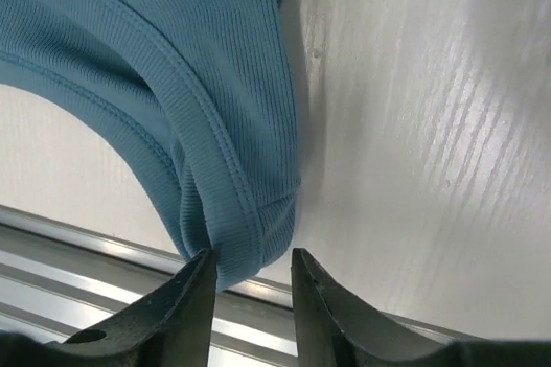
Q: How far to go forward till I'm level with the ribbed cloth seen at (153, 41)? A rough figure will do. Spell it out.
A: sixty-one millimetres
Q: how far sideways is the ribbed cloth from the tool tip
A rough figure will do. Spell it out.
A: left: thirty-seven millimetres
